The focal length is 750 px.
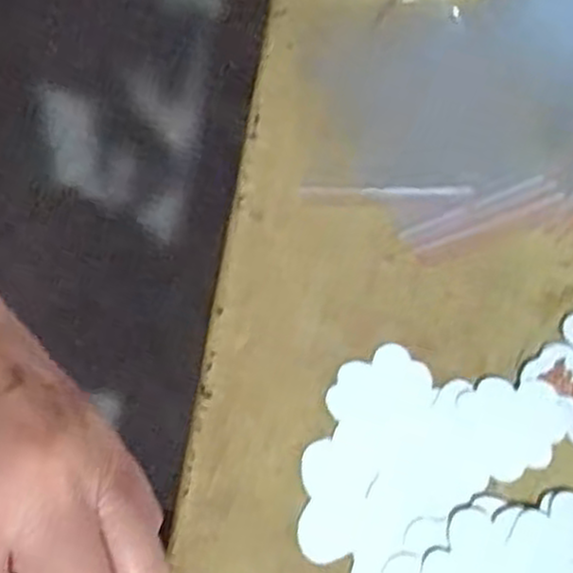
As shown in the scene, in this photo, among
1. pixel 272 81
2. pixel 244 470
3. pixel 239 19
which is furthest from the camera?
pixel 239 19

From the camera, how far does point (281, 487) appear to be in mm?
271

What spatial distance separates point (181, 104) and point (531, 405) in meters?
1.077

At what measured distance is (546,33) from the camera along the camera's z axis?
1.241 ft

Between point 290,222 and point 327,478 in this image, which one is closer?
point 327,478

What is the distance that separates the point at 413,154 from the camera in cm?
34.2

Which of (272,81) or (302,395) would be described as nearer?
(302,395)

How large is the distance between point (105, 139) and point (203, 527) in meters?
1.069

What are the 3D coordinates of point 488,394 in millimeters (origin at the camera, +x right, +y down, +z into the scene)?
(78, 43, 301)

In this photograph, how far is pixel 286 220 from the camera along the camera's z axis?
0.318 m

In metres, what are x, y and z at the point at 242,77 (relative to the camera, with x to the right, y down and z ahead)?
(-0.078, -0.342, 1.323)

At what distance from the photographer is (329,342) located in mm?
299

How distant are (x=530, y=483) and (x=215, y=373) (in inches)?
4.93

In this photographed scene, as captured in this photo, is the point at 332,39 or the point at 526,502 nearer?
the point at 526,502

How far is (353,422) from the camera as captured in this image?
286 mm

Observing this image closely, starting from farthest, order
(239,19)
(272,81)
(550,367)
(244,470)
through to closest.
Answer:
(239,19)
(272,81)
(550,367)
(244,470)

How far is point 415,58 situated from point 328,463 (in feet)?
0.627

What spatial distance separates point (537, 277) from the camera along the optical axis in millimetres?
330

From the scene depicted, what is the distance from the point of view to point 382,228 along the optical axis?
32.3 cm

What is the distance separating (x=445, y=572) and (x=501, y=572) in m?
0.020

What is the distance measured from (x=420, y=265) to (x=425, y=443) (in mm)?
75

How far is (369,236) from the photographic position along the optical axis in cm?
32.0

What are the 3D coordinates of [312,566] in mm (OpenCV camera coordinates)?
(10, 99, 259)
